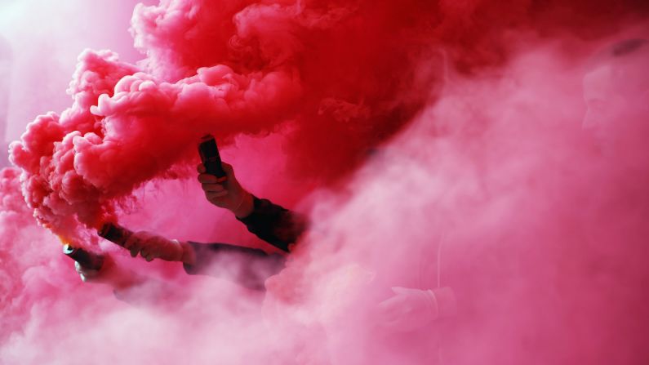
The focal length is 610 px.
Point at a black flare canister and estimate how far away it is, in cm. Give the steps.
Location: (211, 156)
Endpoints: (204, 136), (218, 176)
Span in pixels = sqrt((218 - 204)^2 + (176 - 136)^2) = 42 px
Actual span: about 11.0 cm
Depth = focal length * actual span / span in pixels = 610 * 11.0 / 42 = 159.8 cm
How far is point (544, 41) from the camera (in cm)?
170.2
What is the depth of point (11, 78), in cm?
213.7
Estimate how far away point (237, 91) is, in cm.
148.8
